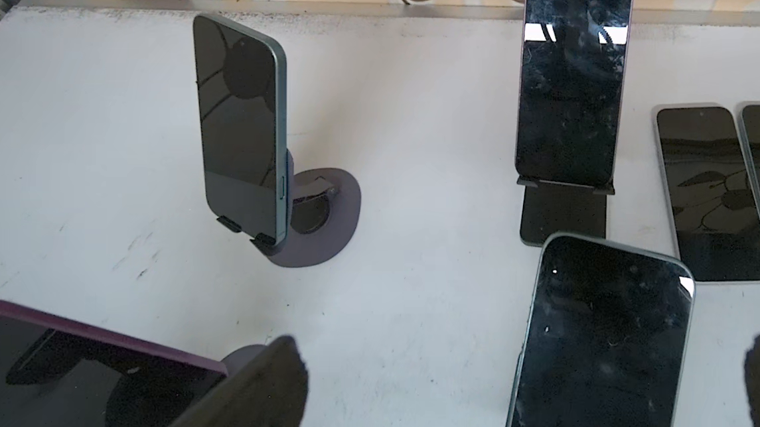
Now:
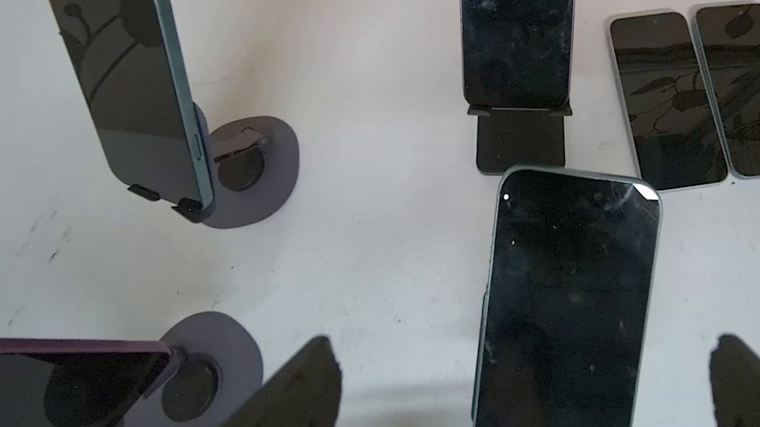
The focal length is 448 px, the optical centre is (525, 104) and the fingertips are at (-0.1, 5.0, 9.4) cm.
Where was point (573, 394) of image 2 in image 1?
out of view
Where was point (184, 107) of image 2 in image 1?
[278, 151]
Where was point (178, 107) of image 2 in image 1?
[274, 150]
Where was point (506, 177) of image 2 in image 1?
[548, 243]
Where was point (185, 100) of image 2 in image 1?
[281, 145]
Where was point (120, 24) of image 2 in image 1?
[221, 77]
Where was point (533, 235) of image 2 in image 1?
[570, 300]
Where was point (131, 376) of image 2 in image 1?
[193, 389]
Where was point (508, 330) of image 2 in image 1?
[539, 394]
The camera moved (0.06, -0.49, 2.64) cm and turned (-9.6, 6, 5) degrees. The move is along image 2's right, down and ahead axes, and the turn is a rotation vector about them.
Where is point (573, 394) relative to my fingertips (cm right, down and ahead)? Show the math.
Match in image 1: out of view, so can't triangulate
Depth: about 20.0 cm
Right of the camera: about 2.1 cm
Down from the camera: about 12.2 cm
Offset = (right, down, depth) - fingertips = (2.1, 12.2, 20.0) - (-0.1, 5.0, 9.4) = (2.2, 7.2, 10.6) cm
Between the fingers? no
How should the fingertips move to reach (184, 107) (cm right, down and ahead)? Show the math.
Match in image 1: (278, 151)
Lens distortion: small
Without the rotation = (278, 151) rotated by (9.6, -6, -5) degrees = (217, 101)
Parallax in x = 217 - 184 = 33 px
Pixels from centre = 217 - 525 = -308 px
Depth = (focal length * move right - pixels from centre * move ahead) / parallax = (448 * 0.06 - (-308) * 2.64) / 33 = (26.88 - (-813.12)) / 33 = 840 / 33 = 25.5 cm
Right of the camera: about -19.6 cm
Down from the camera: about 0.1 cm
Offset = (right, down, depth) - fingertips = (-19.6, 0.1, 25.5) - (-0.1, 5.0, 9.4) = (-19.5, -4.9, 16.1) cm
Between the fingers? no
